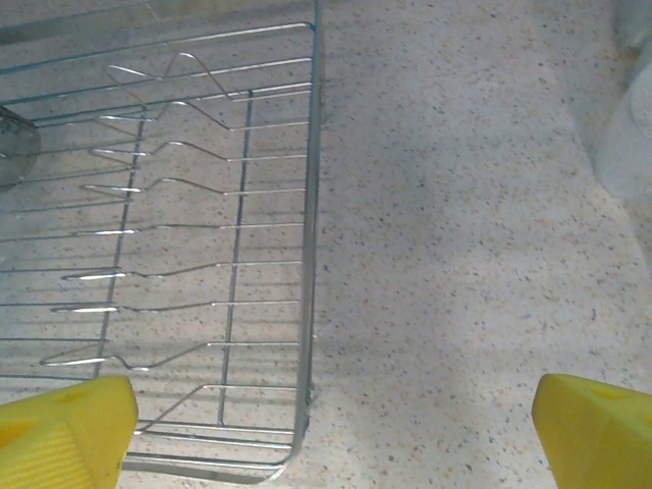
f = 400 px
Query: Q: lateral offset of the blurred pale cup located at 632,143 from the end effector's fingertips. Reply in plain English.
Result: Compared with the fingertips, the blurred pale cup located at 632,143 sits off to the side by 17.4 centimeters right.
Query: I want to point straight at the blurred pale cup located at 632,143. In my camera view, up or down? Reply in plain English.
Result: To line up on the blurred pale cup located at 632,143, the camera view shows the gripper should go up.
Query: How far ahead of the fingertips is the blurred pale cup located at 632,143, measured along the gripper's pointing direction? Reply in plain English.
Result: Measured along the approach axis, the fingertips are short of the blurred pale cup located at 632,143 by 16.5 centimeters.
